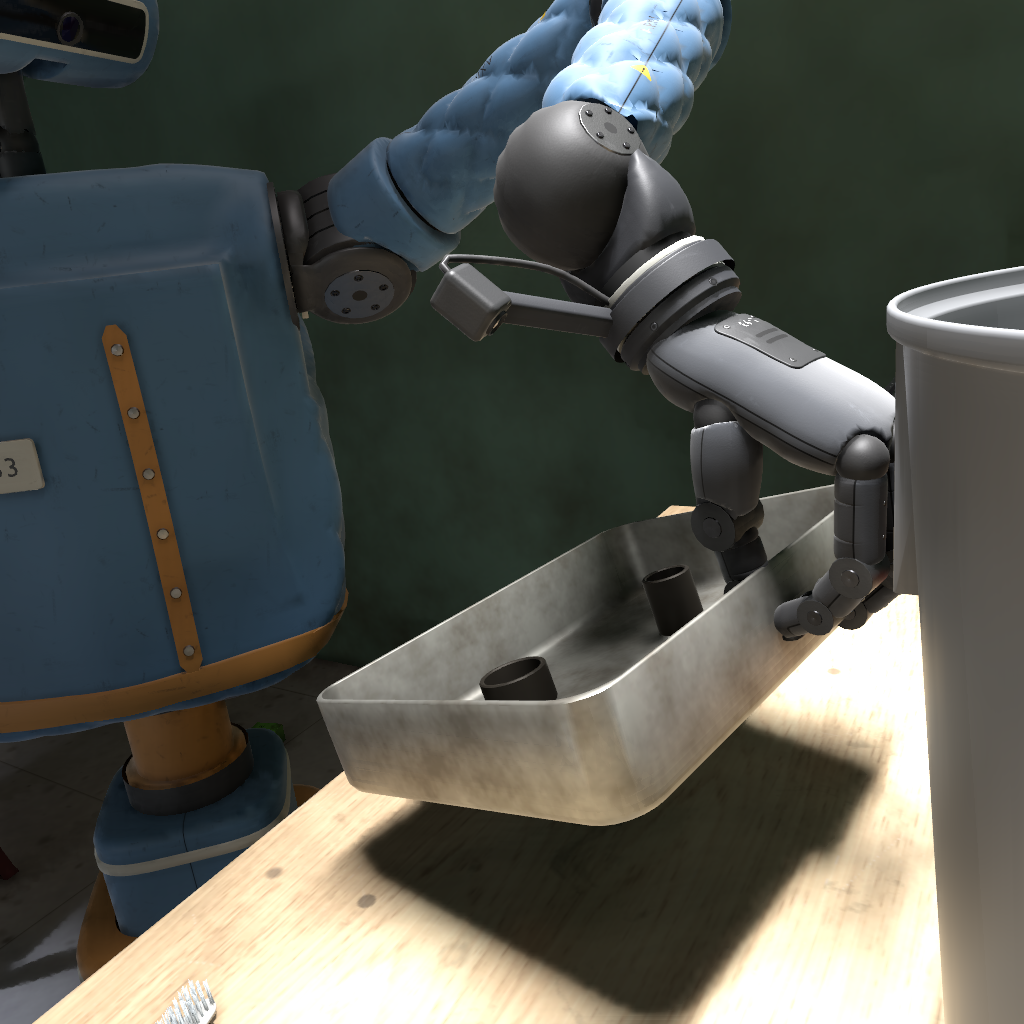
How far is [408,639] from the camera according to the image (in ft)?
8.435

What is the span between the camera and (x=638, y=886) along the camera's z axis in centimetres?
41.5

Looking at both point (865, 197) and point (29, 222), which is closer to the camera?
point (29, 222)

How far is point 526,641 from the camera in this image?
0.525m

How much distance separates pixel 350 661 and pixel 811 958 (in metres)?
2.476

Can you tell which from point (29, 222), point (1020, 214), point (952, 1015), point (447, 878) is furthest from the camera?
point (1020, 214)

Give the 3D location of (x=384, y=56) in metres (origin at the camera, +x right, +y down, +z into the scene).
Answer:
(-0.295, -1.053, 2.011)

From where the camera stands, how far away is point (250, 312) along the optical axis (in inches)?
28.67

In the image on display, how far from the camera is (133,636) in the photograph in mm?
719

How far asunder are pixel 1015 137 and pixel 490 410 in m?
1.202

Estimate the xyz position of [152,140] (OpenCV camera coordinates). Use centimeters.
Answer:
(-102.7, -106.1, 248.4)

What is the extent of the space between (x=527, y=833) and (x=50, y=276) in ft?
1.766

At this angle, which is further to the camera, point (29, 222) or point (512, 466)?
point (512, 466)

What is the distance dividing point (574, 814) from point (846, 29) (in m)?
1.640

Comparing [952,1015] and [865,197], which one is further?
[865,197]

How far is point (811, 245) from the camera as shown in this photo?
1659 millimetres

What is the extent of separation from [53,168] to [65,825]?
199.0cm

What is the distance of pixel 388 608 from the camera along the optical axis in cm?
257.5

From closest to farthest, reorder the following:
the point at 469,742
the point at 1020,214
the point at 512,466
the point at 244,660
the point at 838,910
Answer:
the point at 469,742, the point at 838,910, the point at 244,660, the point at 1020,214, the point at 512,466

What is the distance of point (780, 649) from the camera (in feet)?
1.208

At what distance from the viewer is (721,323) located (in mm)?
359

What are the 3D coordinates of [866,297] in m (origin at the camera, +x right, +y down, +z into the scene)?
(0.667, -0.404, 1.637)

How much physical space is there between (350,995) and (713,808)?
20.4 cm
